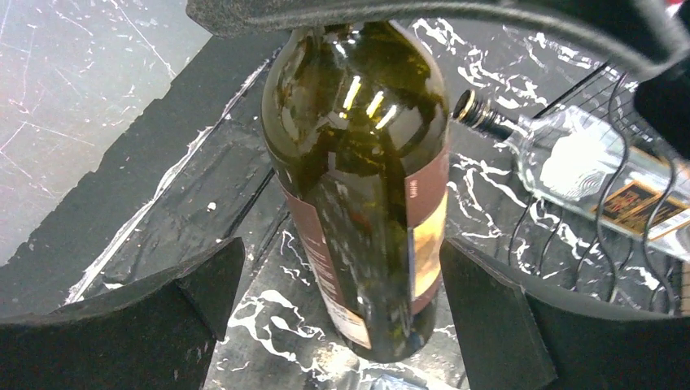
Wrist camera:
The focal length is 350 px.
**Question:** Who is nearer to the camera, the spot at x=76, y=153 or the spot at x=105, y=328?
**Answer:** The spot at x=105, y=328.

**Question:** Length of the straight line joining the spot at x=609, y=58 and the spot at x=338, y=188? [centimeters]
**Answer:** Roughly 8.1 centimeters.

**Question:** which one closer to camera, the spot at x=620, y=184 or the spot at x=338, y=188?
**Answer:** The spot at x=338, y=188.

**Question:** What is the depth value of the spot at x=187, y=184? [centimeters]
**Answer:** Roughly 29.2 centimeters.

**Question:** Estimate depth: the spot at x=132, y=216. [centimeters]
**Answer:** Roughly 27.4 centimeters.

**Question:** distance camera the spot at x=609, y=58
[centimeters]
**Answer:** Roughly 7.9 centimeters.

